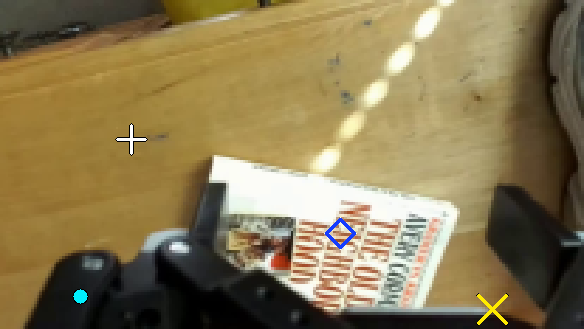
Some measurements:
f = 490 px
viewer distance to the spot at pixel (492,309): 414 mm
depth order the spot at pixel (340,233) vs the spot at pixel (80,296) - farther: the spot at pixel (340,233)
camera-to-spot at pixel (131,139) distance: 323 mm
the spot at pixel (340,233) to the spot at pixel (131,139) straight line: 158 mm
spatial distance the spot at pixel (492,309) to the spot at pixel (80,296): 390 mm
